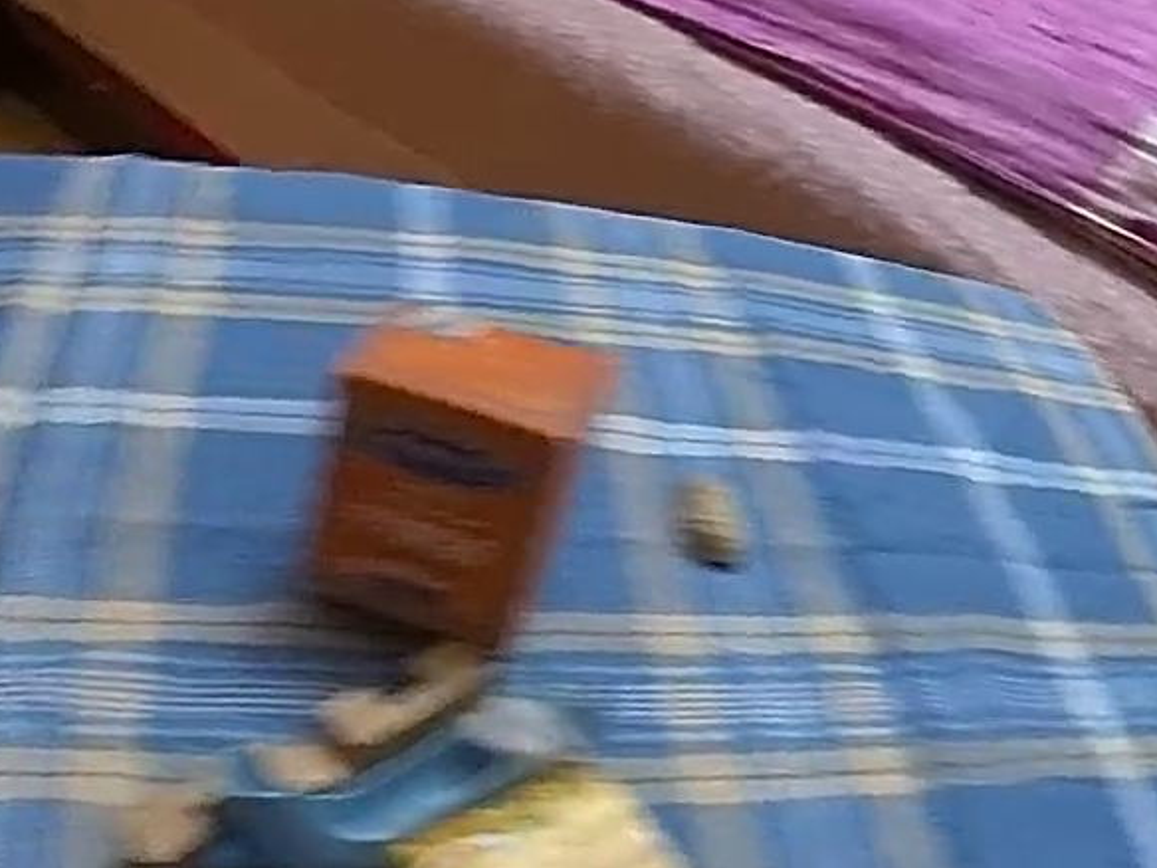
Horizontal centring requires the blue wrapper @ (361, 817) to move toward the right.
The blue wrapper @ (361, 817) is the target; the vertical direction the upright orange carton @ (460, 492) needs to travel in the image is down.
